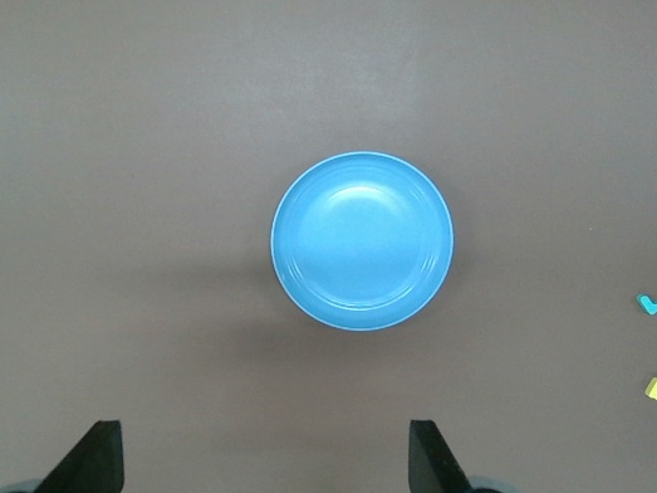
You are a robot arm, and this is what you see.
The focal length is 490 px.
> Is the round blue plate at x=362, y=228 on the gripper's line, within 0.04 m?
Nope.
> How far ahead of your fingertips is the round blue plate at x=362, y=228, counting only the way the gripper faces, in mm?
Roughly 386 mm.
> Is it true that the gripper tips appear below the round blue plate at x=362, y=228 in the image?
Yep.
